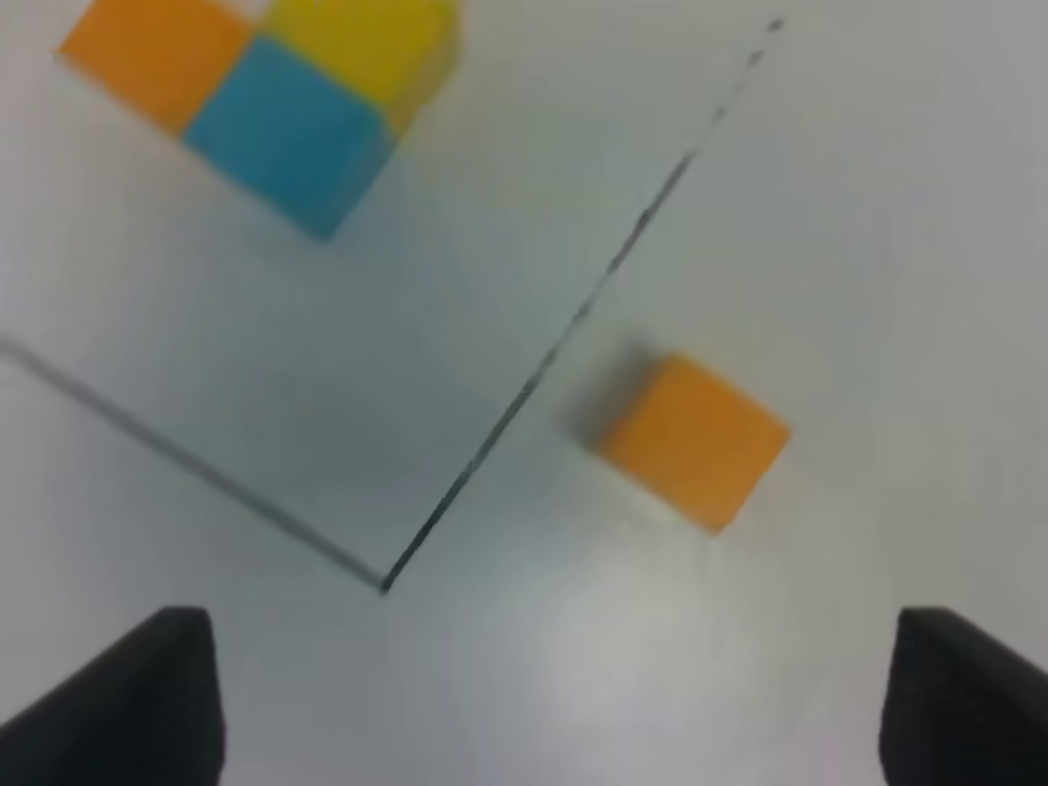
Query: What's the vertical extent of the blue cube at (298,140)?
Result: 3.1 centimeters
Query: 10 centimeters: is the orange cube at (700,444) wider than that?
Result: no
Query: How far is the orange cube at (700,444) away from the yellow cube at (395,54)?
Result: 15.5 centimeters
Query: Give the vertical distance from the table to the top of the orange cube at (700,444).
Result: 4.2 centimeters
